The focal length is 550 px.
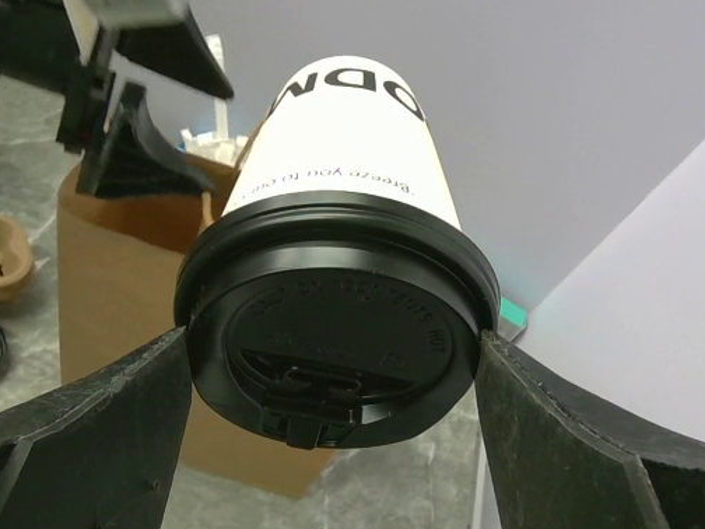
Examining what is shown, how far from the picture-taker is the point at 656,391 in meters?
0.517

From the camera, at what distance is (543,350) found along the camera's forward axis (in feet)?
2.525

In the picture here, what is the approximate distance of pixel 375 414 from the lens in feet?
0.523

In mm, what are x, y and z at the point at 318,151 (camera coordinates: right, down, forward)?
(-9, -31, 151)

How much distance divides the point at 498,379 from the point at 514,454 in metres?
0.017

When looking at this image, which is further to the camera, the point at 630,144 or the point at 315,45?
the point at 315,45

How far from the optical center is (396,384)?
153 millimetres

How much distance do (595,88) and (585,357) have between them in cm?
32.0

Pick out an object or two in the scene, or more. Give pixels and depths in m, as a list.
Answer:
- coffee cup [343,151]: 0.150 m
- black lid [337,340]: 0.140 m

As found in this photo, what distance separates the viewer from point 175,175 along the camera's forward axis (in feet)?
1.104

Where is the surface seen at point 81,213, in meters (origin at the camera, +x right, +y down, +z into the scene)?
(-0.186, -0.035, 0.377)

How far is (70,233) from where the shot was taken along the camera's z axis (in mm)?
382

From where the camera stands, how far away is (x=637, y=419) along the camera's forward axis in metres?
0.086

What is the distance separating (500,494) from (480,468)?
2.108 feet

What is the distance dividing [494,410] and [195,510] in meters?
0.517

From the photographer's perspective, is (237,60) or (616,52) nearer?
(616,52)

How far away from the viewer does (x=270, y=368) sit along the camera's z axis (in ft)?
0.490

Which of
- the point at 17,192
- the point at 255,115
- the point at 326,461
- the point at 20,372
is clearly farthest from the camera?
the point at 255,115
